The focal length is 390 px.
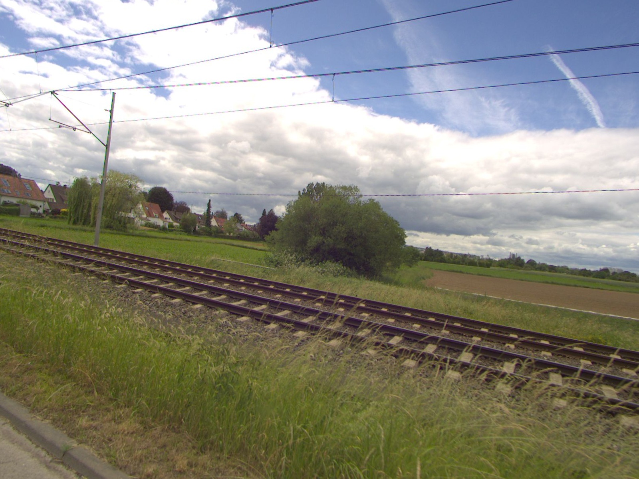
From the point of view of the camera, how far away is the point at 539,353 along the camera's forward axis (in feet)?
26.8

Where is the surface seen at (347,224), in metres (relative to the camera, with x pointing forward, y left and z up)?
(34.07, -2.34, 1.27)

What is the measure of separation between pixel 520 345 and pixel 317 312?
4323 mm

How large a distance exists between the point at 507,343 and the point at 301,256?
2715 centimetres

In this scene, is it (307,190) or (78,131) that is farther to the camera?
(307,190)

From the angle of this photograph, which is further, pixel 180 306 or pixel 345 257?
pixel 345 257

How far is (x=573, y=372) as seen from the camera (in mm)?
6569

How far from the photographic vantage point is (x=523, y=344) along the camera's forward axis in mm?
8484

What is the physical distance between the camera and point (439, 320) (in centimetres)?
1074

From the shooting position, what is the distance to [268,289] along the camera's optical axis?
11632mm

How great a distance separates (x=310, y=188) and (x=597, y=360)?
3868 cm

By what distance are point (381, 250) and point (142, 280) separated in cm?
2737

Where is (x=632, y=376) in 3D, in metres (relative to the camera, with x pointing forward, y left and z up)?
(7.21, -5.51, -2.33)

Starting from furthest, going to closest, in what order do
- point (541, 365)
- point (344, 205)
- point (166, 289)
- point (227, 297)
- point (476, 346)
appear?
point (344, 205) → point (227, 297) → point (166, 289) → point (476, 346) → point (541, 365)

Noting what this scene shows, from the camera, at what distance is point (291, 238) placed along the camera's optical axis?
36108mm

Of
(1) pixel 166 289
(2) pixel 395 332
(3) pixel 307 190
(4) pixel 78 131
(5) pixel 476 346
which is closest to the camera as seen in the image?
(5) pixel 476 346

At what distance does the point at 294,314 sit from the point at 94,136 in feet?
60.7

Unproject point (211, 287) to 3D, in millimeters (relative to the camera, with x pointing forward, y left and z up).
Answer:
(10377, 2899, -1228)

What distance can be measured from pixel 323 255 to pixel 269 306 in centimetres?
2741

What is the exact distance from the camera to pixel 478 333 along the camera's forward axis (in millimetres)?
8894

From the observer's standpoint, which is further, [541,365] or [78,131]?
[78,131]

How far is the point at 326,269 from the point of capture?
32.0m

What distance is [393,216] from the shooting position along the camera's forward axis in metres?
35.8
